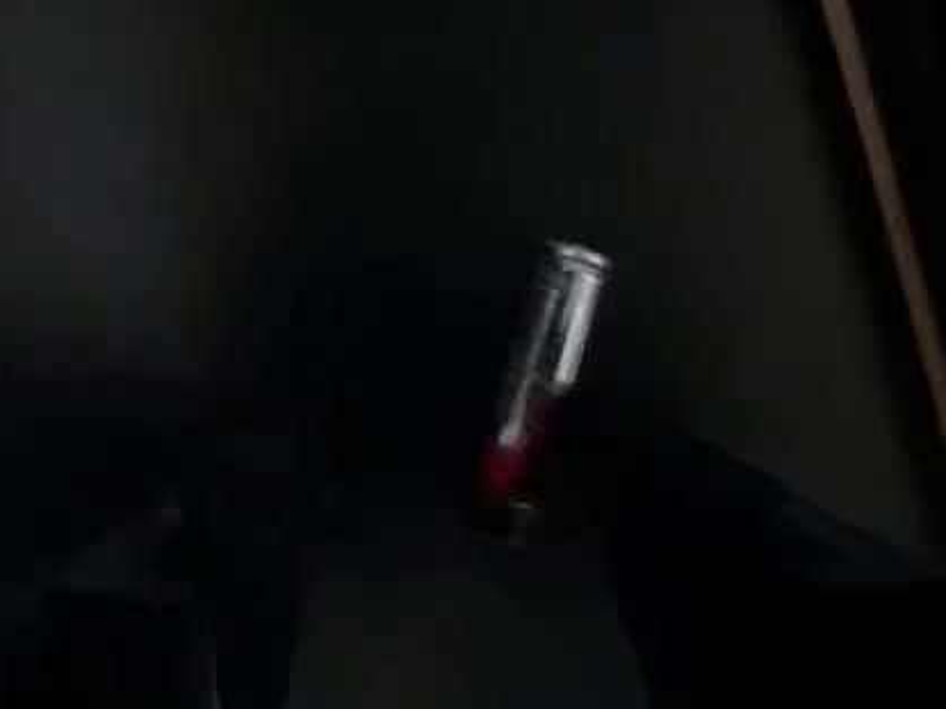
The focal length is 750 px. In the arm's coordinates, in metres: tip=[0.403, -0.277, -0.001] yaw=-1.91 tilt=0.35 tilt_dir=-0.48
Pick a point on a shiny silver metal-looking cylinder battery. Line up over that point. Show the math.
Shiny silver metal-looking cylinder battery: at (541, 372)
Where the gripper would land: (433, 420)
Gap right in the picture ≈ 0.015 m
Gap up in the picture ≈ 0.008 m
Picture right, in the arm's axes = (cos(yaw), sin(yaw)) = (cos(-1.91), sin(-1.91)) = (-0.333, -0.943)
Picture up, in the arm's axes = (-sin(yaw), cos(yaw)) = (0.943, -0.333)
Move = gap right * picture right + gap up * picture up = 0.015 * (-0.333, -0.943) + 0.008 * (0.943, -0.333) = (0.003, -0.017) m
New position = tip + move = (0.403, -0.277) + (0.003, -0.017) = (0.406, -0.294) m
Distance to move = sqrt(0.003^2 + (-0.017)^2) = 0.017 m
Lined up before the move (within 0.02 m)? 0.017 < 0.02, so yes
